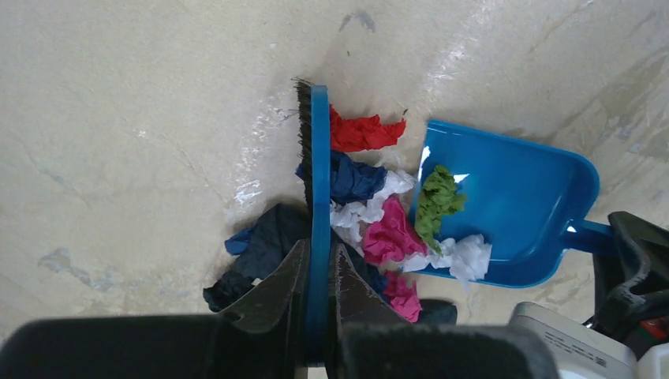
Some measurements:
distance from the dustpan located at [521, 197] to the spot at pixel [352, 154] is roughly 13.1 cm
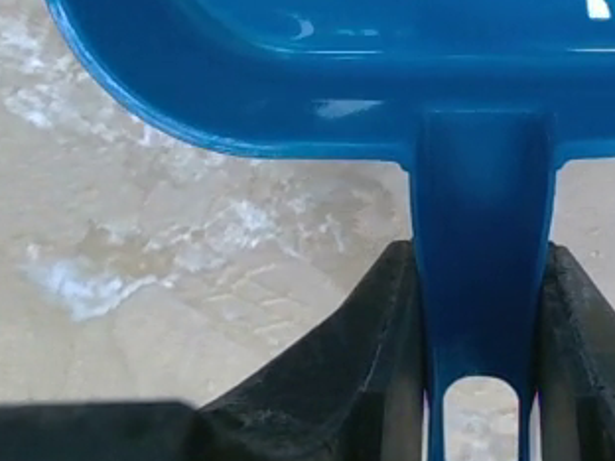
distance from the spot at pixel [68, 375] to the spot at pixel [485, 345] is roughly 13.0 cm
